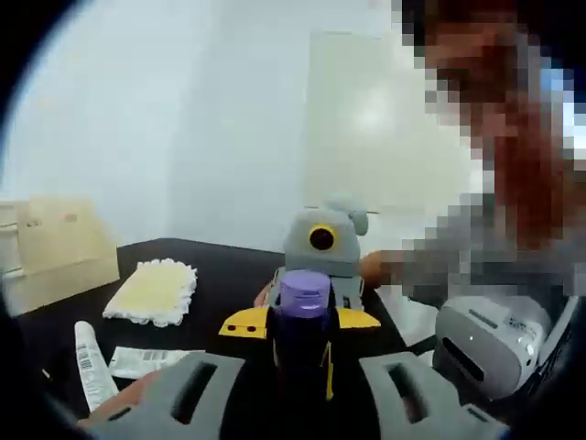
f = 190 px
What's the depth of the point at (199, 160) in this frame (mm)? 603 millimeters
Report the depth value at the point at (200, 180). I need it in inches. 23.9 inches
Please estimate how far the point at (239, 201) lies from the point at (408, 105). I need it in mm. 655 millimeters
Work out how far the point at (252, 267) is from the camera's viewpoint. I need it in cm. 44.2 centimeters
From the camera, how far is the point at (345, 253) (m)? 0.180 meters
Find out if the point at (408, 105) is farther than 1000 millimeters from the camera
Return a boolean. false
